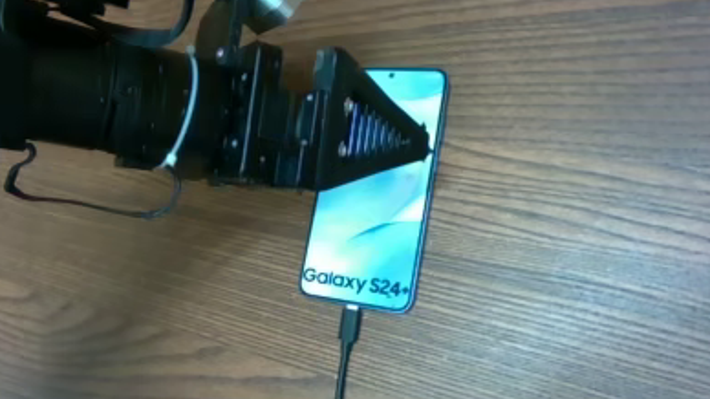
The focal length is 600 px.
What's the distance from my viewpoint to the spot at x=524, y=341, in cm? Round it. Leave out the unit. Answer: 34
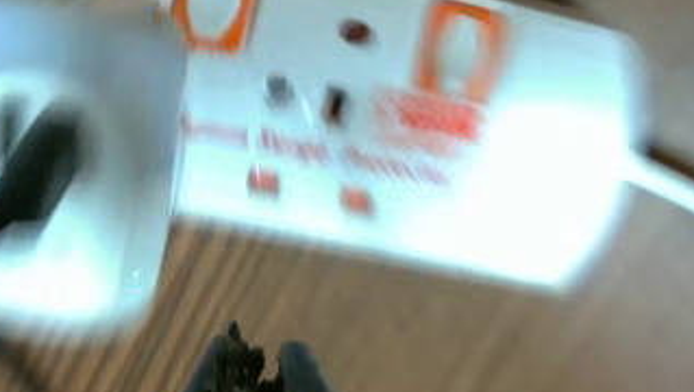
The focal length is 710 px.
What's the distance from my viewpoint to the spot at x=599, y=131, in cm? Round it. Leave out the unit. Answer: 17
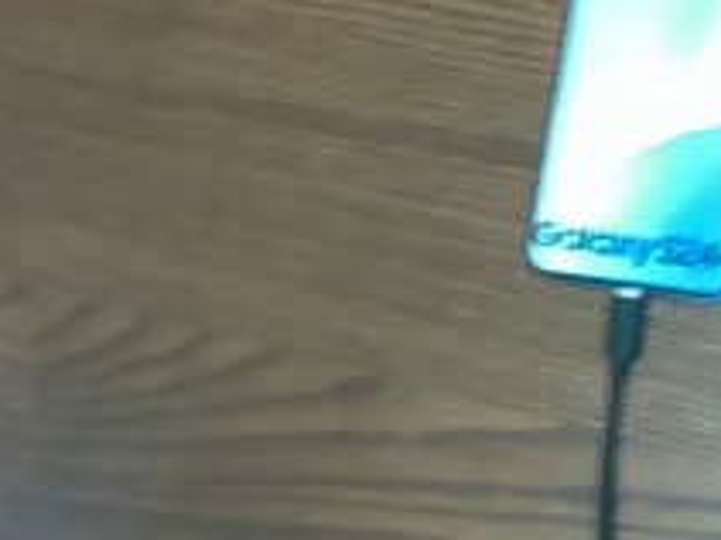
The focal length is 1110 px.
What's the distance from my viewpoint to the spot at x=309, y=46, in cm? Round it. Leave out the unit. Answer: 45
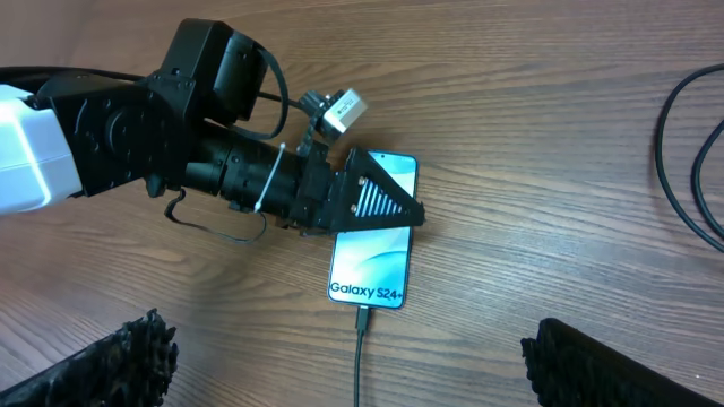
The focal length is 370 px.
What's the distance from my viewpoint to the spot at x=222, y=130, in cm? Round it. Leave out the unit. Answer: 29
